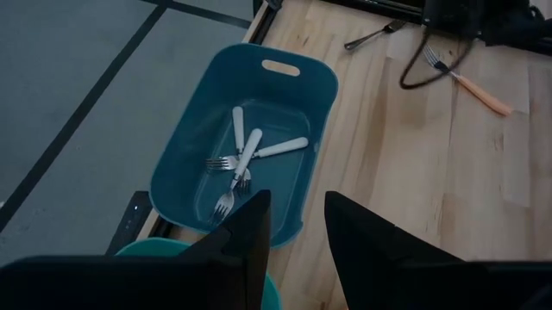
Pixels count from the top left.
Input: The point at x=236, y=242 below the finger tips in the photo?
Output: yes
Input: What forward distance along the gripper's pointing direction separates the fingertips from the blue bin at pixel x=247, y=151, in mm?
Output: around 335 millimetres
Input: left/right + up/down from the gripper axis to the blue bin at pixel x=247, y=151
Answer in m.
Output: 0.062 metres left; 0.089 metres down
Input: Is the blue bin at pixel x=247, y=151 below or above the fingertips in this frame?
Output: above
